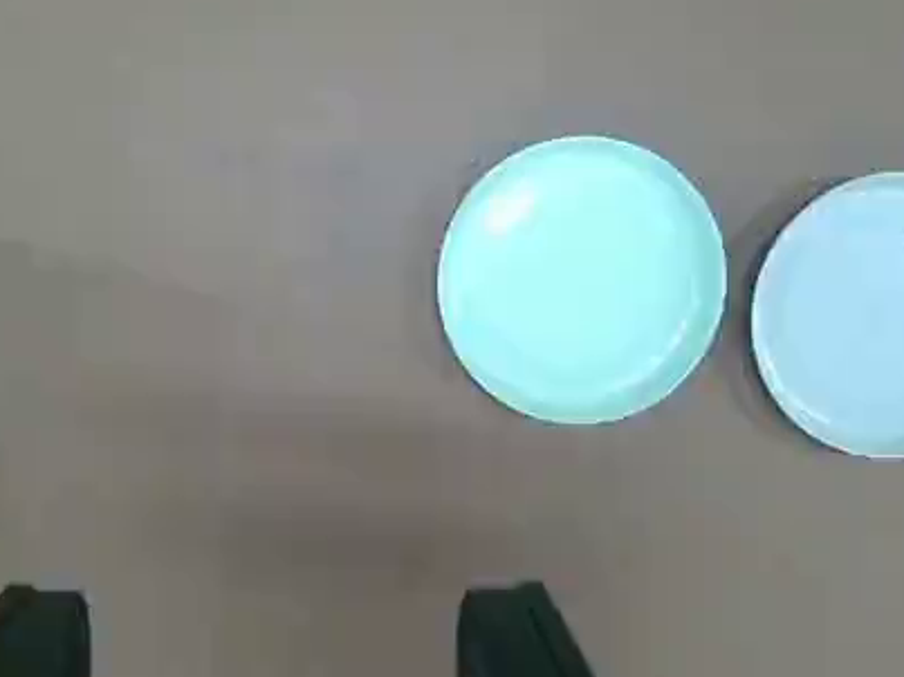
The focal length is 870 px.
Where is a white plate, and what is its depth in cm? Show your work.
Pixel: (898, 292)
Edge pixels: (896, 173), (896, 456)
Span in pixels = 456 − 173 = 283 px
Physical span ≈ 18.5 cm
Distance from the camera = focal length × physical span / span in pixels = 870 × 18.5 / 283 = 56.9 cm
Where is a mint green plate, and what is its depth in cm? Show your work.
Pixel: (584, 258)
Edge pixels: (438, 280), (725, 280)
Span in pixels = 725 − 438 = 287 px
Physical span ≈ 18.5 cm
Distance from the camera = focal length × physical span / span in pixels = 870 × 18.5 / 287 = 56.1 cm
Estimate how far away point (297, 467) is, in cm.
58.5
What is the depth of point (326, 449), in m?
0.584
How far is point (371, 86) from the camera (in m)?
0.566
